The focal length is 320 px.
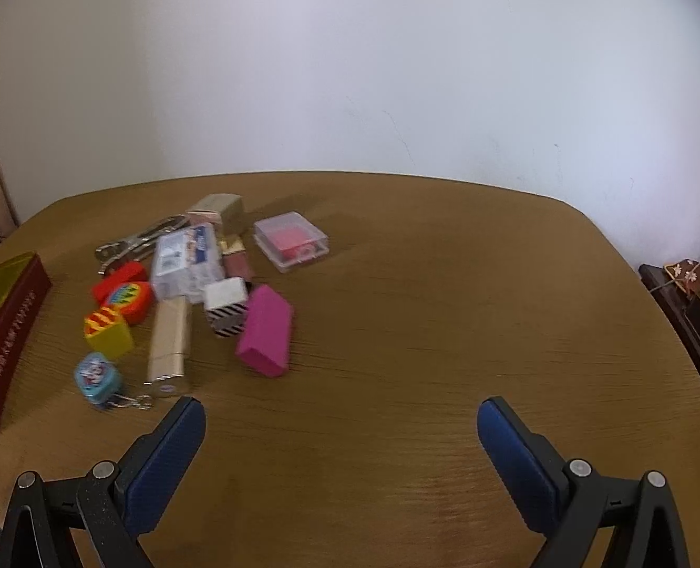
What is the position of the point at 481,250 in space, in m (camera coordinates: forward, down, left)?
(0.331, -0.038, -0.141)

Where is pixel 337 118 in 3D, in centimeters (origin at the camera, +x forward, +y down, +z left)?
(46.2, -25.9, 1.8)

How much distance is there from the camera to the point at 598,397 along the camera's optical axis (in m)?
0.185

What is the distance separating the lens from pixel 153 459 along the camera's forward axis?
6.4 centimetres

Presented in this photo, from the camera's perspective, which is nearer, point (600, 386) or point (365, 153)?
point (600, 386)

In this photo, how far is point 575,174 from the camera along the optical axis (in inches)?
17.64

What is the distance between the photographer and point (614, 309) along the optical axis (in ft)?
0.861

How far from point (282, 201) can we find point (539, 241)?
33.7 cm

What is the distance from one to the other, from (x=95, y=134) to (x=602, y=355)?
2.912ft

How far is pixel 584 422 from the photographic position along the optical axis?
17.1cm

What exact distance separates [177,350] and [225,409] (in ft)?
0.177

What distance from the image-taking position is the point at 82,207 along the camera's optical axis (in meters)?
0.477

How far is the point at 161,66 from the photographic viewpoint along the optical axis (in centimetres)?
40.3

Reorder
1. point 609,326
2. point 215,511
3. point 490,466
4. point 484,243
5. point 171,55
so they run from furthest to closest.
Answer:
1. point 171,55
2. point 484,243
3. point 609,326
4. point 490,466
5. point 215,511

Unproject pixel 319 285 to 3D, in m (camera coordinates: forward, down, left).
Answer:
(0.278, 0.002, 0.026)

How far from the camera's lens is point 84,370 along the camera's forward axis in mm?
168

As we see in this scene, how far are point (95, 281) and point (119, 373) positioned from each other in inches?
6.19

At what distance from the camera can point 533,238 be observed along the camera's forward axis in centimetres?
36.0

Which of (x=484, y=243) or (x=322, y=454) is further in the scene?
(x=484, y=243)

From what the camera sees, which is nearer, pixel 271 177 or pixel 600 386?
pixel 600 386

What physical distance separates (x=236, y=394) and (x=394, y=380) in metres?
0.104

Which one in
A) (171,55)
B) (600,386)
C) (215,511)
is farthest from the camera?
(171,55)

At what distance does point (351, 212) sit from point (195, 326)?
9.10 inches
